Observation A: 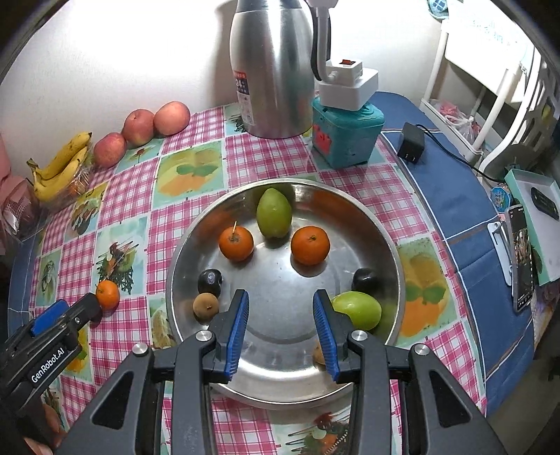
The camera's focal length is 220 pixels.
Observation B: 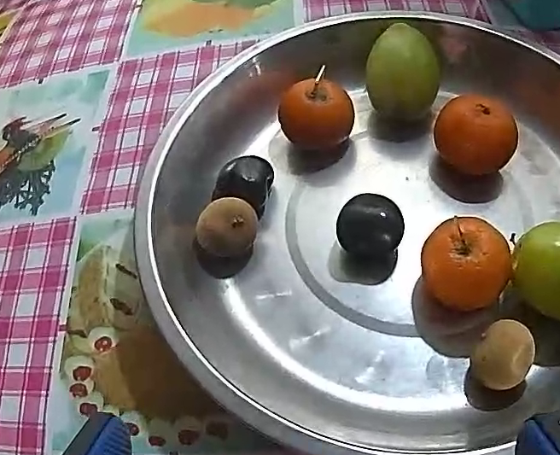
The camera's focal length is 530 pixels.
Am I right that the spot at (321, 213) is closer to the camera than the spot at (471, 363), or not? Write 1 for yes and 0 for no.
0
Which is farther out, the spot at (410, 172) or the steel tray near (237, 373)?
The spot at (410, 172)
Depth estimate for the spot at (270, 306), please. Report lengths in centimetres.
About 21.9 centimetres
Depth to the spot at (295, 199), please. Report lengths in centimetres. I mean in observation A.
About 24.7 centimetres
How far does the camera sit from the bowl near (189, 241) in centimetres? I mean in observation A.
About 21.6 centimetres
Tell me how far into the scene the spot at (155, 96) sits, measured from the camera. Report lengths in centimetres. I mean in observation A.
About 32.1 centimetres
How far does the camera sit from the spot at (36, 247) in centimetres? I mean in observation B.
About 25.7 centimetres
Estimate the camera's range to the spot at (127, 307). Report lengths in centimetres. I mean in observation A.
About 21.5 centimetres
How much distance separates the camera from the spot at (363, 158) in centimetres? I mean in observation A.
About 27.7 centimetres
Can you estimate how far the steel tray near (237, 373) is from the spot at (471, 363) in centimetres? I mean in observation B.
About 8.8 centimetres
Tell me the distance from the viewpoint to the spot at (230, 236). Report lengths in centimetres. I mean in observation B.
About 22.0 centimetres
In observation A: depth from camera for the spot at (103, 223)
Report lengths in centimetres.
About 27.3 centimetres
